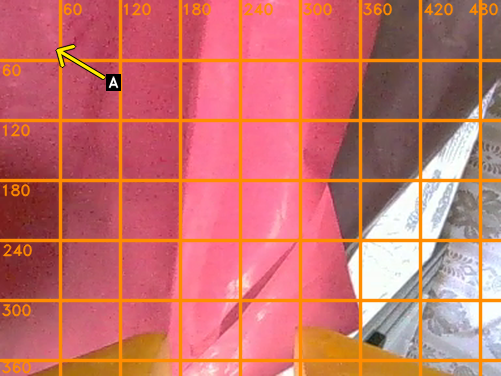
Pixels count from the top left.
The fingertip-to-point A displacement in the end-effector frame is 3.3 centimetres left, 5.0 centimetres up and 2.8 centimetres forward.
